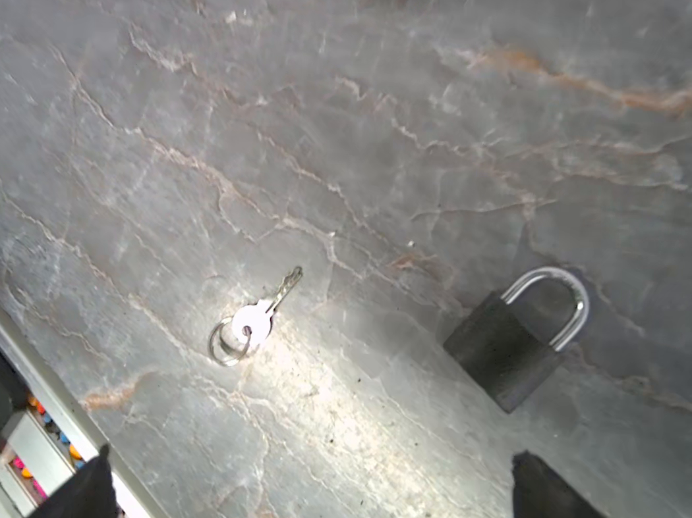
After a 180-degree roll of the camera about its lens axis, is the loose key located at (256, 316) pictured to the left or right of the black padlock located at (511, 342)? right
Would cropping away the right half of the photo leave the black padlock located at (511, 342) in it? no
